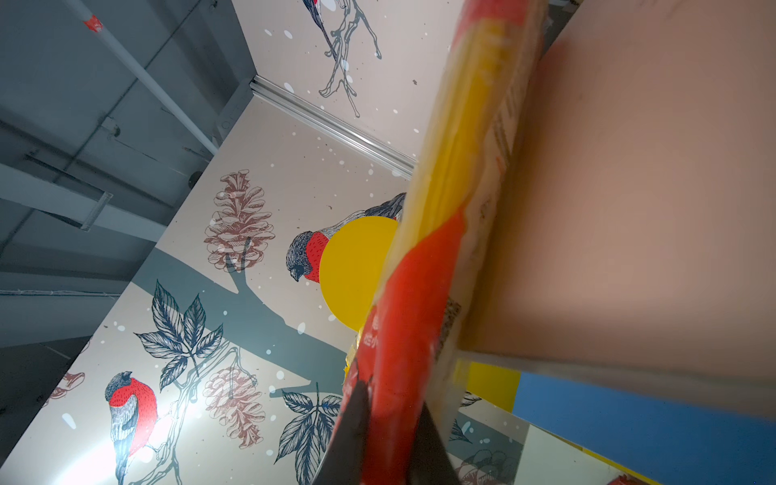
> Find the offset of the blue board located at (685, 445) from the fingertip point, expressed in the gripper frame. Measure in mm. No need to be exact. Return JSON. Positive means right and up and forward.
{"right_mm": 261, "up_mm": -169, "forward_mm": 78}
